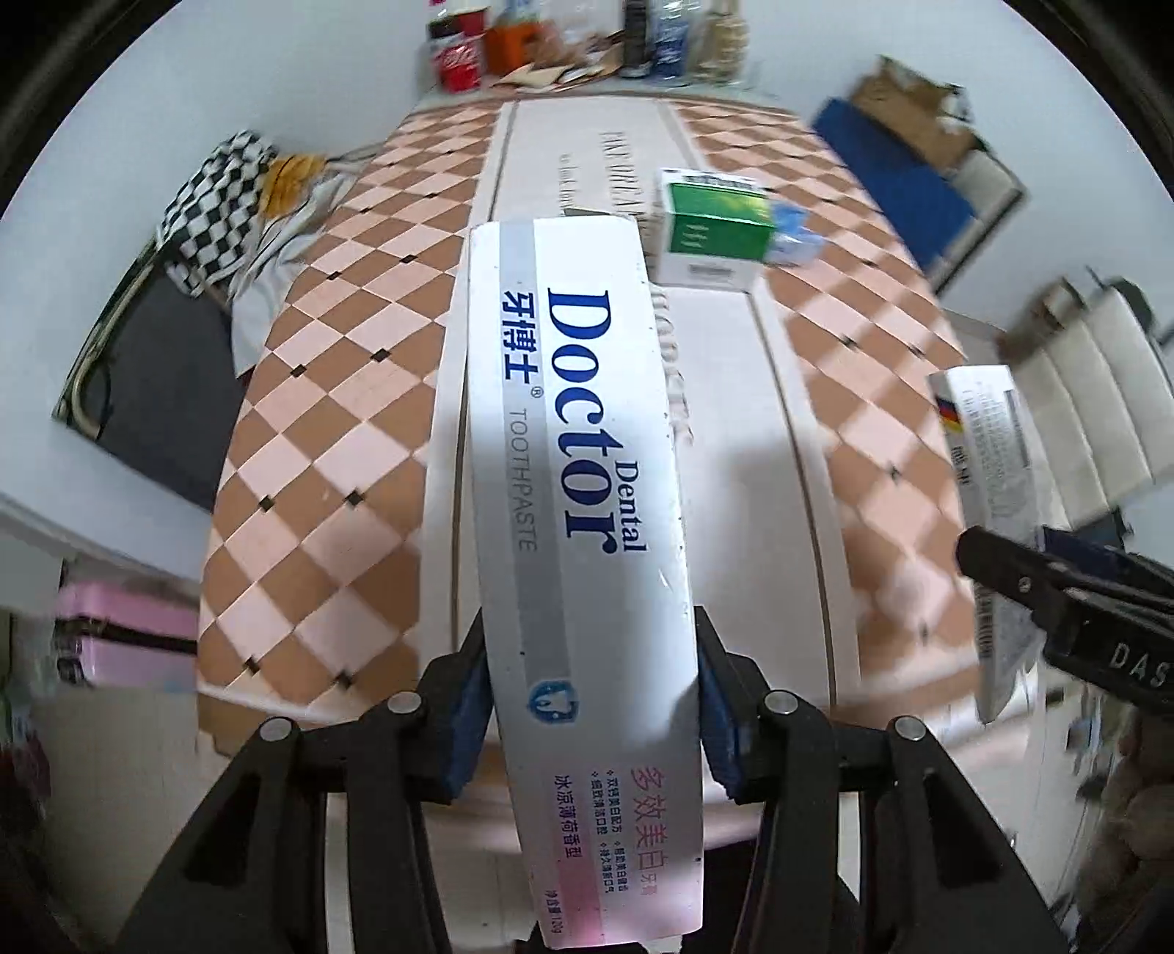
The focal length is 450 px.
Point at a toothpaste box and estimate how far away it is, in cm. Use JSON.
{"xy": [577, 498], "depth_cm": 9.4}
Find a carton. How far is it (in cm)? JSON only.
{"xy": [715, 220], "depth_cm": 30.3}
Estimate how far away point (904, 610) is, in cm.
27.7
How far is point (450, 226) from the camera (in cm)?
38.3
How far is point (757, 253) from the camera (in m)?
0.331
